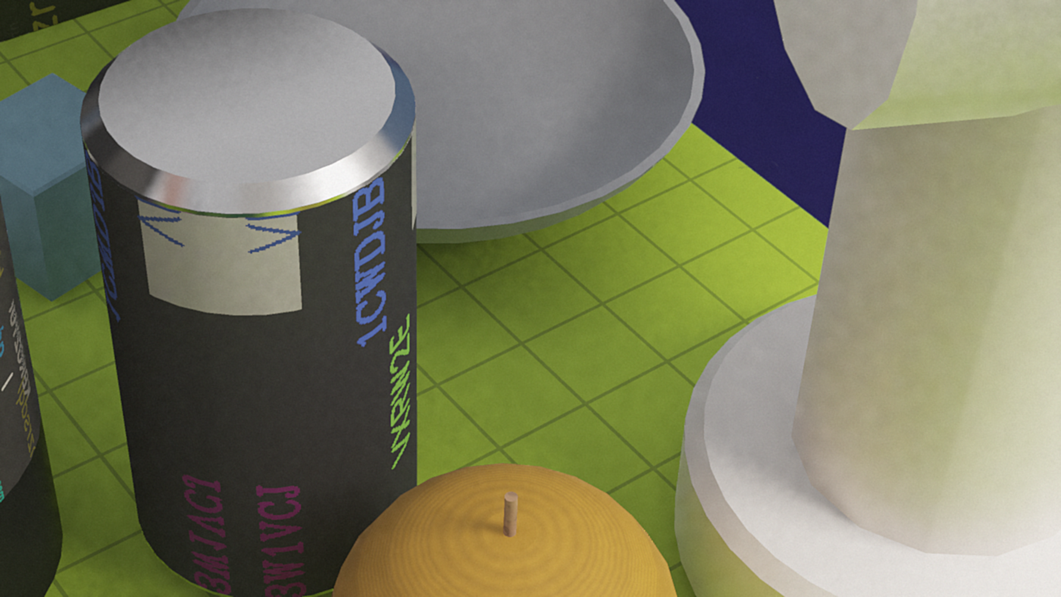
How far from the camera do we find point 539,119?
0.579 meters

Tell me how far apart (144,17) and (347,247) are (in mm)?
263

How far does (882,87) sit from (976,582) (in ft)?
0.449

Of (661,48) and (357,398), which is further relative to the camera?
(661,48)

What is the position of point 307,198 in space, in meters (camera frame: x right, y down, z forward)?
(-0.042, -0.019, 0.368)

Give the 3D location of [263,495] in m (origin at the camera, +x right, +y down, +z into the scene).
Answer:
(-0.057, 0.042, 0.418)

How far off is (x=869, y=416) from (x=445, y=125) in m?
0.209

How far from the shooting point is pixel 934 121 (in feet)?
1.116

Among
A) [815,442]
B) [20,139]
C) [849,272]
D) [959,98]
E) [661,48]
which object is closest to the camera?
[959,98]

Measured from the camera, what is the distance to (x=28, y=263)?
1.688ft

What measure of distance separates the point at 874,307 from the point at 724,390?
71 mm

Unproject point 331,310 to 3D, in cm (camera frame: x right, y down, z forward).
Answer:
(-3.9, 0.2, 38.8)

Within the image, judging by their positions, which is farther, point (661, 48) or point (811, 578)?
point (661, 48)

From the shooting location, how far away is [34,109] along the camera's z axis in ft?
1.701

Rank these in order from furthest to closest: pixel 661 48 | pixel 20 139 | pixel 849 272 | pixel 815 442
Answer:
pixel 661 48 > pixel 20 139 > pixel 815 442 > pixel 849 272

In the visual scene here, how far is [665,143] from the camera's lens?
0.528 meters

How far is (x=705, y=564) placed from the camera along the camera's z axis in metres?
0.438

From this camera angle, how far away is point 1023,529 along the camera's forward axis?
41.7 cm

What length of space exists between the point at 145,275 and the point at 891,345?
0.147m

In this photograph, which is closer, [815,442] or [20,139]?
[815,442]

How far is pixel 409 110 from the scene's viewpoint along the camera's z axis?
1.276 feet

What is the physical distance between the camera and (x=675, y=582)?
45.6 cm

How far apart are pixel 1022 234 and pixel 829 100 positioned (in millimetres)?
45
